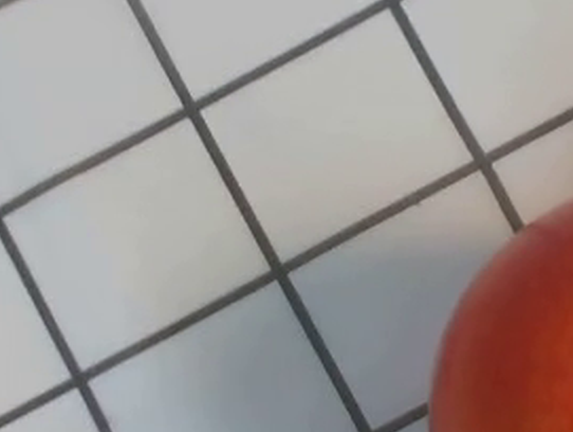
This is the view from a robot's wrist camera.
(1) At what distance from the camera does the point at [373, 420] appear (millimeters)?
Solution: ~266 mm
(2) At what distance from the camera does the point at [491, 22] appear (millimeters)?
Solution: ~277 mm
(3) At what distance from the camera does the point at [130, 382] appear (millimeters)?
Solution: ~271 mm
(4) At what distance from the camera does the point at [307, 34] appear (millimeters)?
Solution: ~280 mm
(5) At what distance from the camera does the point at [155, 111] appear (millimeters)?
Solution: ~279 mm
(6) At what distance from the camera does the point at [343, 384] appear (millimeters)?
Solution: ~268 mm
